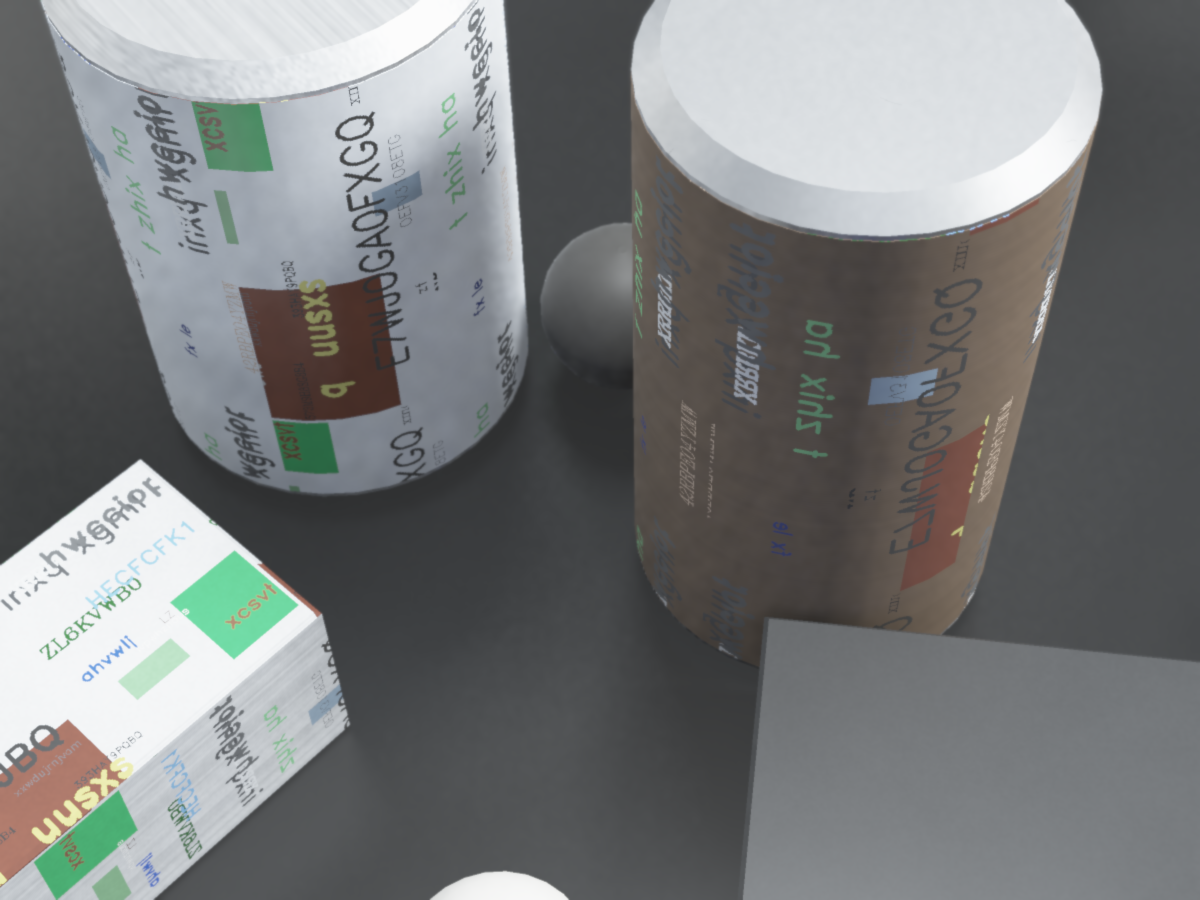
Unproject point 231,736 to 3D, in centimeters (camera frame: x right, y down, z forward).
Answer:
(-6.0, 4.7, 31.1)

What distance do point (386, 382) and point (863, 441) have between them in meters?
0.098

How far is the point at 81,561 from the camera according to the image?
0.317 meters

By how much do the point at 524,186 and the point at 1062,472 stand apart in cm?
13.4

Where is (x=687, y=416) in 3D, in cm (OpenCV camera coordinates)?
(1.4, -0.5, 29.8)

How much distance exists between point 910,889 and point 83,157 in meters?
0.252

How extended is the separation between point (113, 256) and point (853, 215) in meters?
0.213

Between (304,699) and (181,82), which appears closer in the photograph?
(181,82)

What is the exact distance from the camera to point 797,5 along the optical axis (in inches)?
10.69

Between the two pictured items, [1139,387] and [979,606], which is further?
[1139,387]

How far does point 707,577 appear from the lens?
328 millimetres

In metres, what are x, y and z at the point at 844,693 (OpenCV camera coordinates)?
(0.040, 0.040, 0.314)

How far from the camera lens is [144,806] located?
302mm

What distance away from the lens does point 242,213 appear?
30.5 cm

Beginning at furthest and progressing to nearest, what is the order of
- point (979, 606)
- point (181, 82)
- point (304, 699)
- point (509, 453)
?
1. point (509, 453)
2. point (979, 606)
3. point (304, 699)
4. point (181, 82)

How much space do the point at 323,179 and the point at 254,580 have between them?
0.219ft

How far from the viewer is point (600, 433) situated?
0.380 metres

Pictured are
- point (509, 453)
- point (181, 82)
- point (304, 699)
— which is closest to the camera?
point (181, 82)

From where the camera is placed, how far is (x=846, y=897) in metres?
0.292

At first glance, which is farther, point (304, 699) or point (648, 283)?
point (304, 699)

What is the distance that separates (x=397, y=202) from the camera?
1.021ft

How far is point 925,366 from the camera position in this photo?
10.74 inches

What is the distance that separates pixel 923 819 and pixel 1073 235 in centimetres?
16.0
